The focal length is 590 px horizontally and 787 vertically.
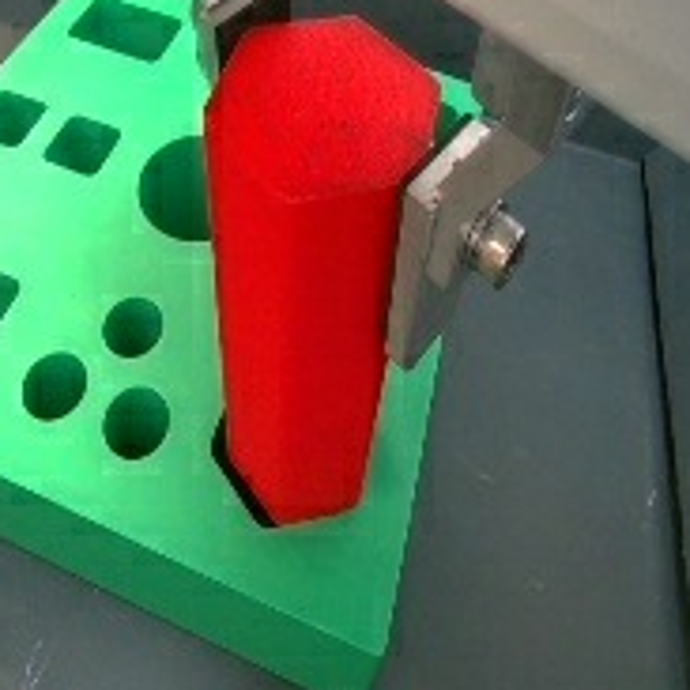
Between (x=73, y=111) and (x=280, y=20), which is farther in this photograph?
(x=73, y=111)

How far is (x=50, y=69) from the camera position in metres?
0.280

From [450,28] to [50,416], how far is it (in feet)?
0.941

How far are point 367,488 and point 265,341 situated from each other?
7.4 centimetres

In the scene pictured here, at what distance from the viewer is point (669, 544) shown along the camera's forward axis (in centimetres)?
25.7

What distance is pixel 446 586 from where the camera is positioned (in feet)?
0.771

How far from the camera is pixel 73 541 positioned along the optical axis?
194mm

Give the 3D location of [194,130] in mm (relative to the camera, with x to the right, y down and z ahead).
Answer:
(-70, -75, 270)

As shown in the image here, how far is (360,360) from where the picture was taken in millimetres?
144

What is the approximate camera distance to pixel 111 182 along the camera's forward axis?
24.7 centimetres

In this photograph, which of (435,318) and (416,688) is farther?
(416,688)

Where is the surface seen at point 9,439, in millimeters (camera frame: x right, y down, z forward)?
(-110, 23, 185)

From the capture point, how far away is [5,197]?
0.236 metres

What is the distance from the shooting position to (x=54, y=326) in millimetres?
208

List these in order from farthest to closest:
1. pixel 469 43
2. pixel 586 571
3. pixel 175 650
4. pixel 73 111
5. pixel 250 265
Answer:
pixel 469 43 > pixel 73 111 > pixel 586 571 > pixel 175 650 > pixel 250 265

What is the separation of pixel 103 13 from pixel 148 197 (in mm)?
116

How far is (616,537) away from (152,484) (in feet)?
0.630

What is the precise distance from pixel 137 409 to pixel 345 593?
0.292 ft

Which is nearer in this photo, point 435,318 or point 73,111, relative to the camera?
point 435,318

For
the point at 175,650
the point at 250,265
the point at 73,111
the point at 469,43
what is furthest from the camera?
the point at 469,43

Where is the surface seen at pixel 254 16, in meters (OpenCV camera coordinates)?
(-0.021, -0.057, 0.134)

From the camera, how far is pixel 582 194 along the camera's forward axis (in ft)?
1.190

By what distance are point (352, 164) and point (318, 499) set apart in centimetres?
8.9
